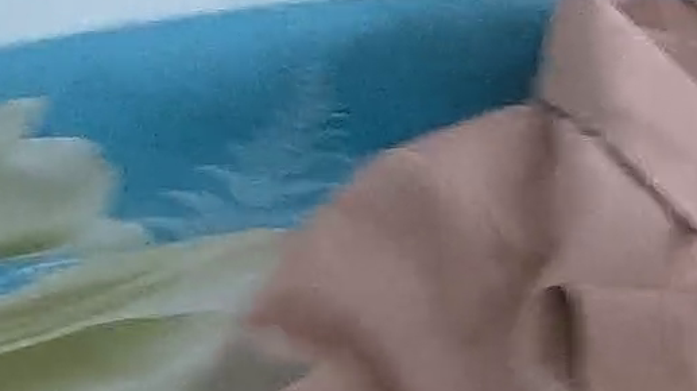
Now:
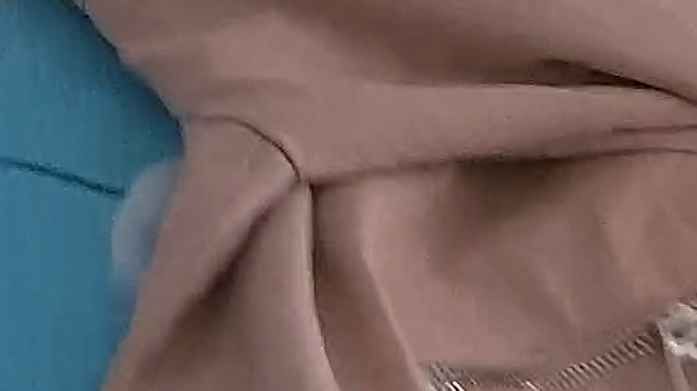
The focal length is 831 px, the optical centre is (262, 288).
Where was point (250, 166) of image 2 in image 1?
out of view
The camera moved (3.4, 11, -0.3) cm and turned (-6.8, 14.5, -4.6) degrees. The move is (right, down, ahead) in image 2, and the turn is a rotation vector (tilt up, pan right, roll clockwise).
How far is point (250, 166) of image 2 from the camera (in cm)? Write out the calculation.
Same point in image 1: out of view, so can't triangulate
Estimated depth ≈ 17.4 cm
